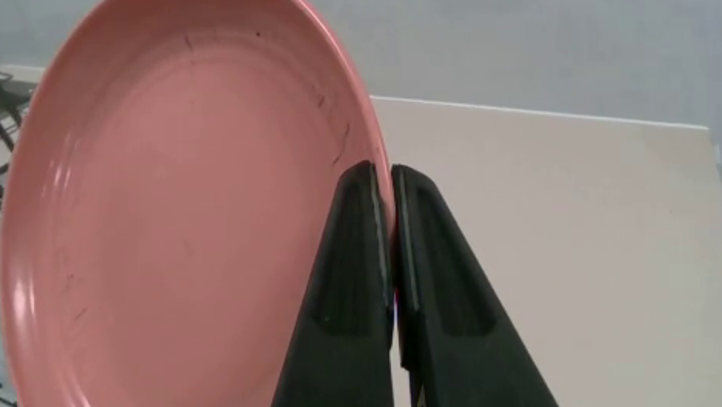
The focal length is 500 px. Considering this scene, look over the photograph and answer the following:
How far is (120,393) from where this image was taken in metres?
0.182

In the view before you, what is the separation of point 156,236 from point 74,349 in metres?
0.057

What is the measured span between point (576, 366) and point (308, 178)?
0.349 meters

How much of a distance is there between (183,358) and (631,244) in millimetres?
491

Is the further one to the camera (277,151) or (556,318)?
(556,318)

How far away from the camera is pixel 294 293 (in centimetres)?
15.5

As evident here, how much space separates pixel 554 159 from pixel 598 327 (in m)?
0.288

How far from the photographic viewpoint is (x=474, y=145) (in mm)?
726

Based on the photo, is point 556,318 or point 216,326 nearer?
point 216,326

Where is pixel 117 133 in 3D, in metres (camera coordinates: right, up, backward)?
(-0.098, 0.028, -0.198)

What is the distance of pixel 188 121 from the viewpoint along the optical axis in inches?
7.18

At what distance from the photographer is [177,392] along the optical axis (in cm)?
17.2

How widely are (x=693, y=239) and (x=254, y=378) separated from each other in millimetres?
525

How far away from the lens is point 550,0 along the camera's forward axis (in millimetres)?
718

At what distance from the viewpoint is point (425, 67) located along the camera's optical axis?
0.838 metres

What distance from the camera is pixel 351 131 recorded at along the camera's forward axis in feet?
0.475

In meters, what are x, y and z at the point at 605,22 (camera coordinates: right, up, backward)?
(0.346, 0.257, -0.709)

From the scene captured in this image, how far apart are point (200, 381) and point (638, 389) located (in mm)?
356

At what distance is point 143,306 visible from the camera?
186 mm

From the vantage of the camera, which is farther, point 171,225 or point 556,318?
point 556,318

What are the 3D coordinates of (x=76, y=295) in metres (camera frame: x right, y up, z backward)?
(-0.115, -0.037, -0.198)
